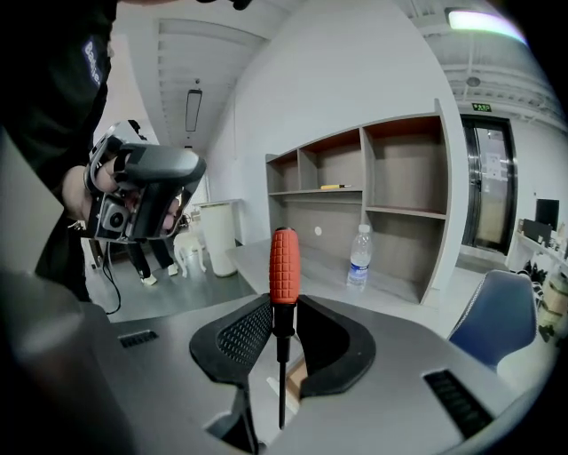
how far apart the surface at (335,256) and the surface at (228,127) 224.2 cm
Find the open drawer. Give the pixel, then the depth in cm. I don't see the open drawer anywhere in the frame.
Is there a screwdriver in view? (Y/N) Y
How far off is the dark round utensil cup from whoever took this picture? This photo doesn't show any dark round utensil cup.
